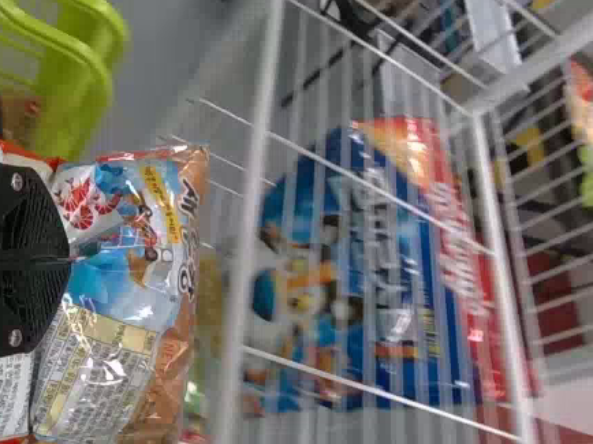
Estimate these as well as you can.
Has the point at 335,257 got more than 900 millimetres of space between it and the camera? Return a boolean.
False
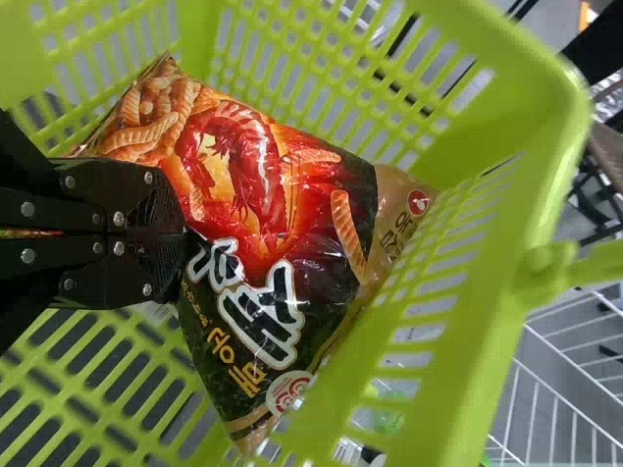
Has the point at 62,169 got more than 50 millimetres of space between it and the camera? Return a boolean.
True
